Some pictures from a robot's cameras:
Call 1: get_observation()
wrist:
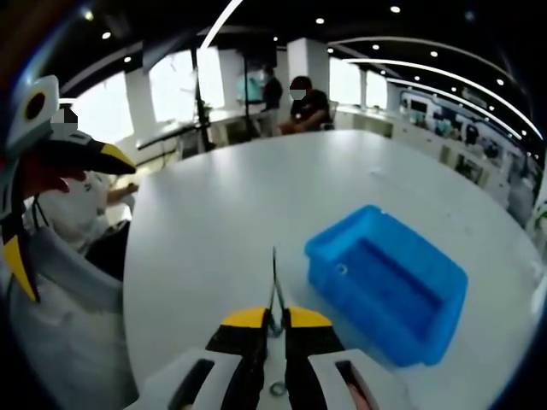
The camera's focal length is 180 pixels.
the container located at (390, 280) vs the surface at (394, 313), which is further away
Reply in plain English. In this photo, of the container located at (390, 280) and the surface at (394, 313), the more distant one is the container located at (390, 280).
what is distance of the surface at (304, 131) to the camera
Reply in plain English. The estimated depth of the surface at (304, 131) from the camera is 70.8 inches.
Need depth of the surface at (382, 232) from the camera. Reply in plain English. From the viewpoint of this photo, the surface at (382, 232) is 8.0 inches away.
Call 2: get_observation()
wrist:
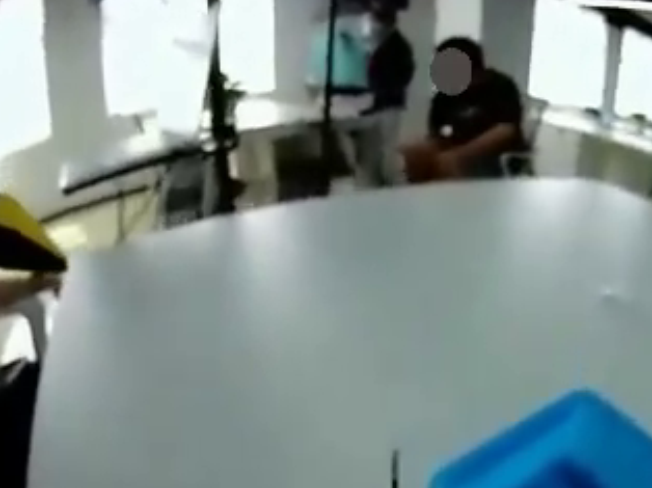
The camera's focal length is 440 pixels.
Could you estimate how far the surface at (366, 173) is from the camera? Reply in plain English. In this image, the depth of the surface at (366, 173) is roughly 91.8 inches.
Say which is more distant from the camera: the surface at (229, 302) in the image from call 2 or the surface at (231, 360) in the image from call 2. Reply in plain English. Seen from the camera, of the surface at (229, 302) in the image from call 2 and the surface at (231, 360) in the image from call 2 the further one is the surface at (229, 302) in the image from call 2.
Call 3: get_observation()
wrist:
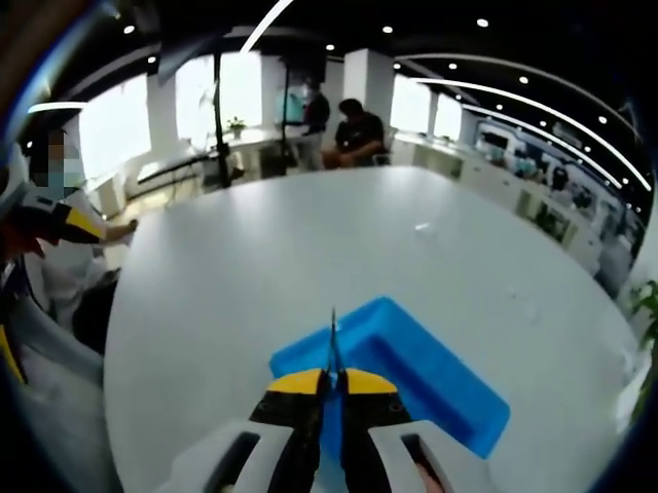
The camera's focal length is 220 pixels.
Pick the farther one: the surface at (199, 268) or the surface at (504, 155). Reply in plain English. Between the surface at (199, 268) and the surface at (504, 155), the greater distance from the camera belongs to the surface at (504, 155).
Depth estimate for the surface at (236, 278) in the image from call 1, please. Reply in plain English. The camera sees the surface at (236, 278) in the image from call 1 at a depth of 7.8 inches.
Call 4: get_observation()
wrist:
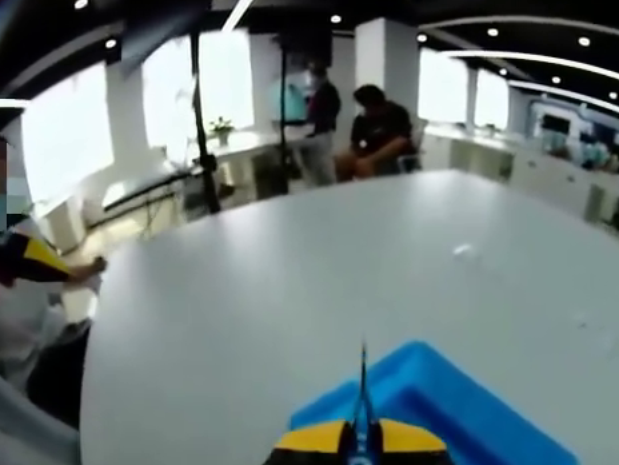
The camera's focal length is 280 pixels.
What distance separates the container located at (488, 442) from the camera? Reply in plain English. Along the camera's viewing axis, the container located at (488, 442) is 5.2 inches out.
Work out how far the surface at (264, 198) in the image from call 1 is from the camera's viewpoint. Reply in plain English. Relative to the camera, the surface at (264, 198) in the image from call 1 sits at a depth of 13.0 inches.
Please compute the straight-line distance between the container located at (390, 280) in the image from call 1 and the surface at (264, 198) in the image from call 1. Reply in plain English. A straight line from the container located at (390, 280) in the image from call 1 to the surface at (264, 198) in the image from call 1 would be 9.7 inches long.
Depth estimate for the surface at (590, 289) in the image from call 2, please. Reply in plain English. Looking through the camera, the surface at (590, 289) in the image from call 2 is about 17.0 inches away.
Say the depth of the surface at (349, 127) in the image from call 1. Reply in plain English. The camera sees the surface at (349, 127) in the image from call 1 at a depth of 99.3 inches.
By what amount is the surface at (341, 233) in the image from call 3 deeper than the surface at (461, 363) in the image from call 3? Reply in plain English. The range offset of the surface at (341, 233) in the image from call 3 beyond the surface at (461, 363) in the image from call 3 is 9.8 inches.
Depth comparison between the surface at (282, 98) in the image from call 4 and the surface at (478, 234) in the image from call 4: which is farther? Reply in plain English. Between the surface at (282, 98) in the image from call 4 and the surface at (478, 234) in the image from call 4, the greater distance from the camera belongs to the surface at (282, 98) in the image from call 4.
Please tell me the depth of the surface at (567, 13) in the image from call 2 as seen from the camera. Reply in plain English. From the lens, the surface at (567, 13) in the image from call 2 is about 157.3 inches away.
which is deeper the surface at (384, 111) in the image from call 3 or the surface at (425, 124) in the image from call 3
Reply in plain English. As for the surface at (384, 111) in the image from call 3 and the surface at (425, 124) in the image from call 3, the farther away is the surface at (425, 124) in the image from call 3.
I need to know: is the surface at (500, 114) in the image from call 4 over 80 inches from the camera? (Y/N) Y.
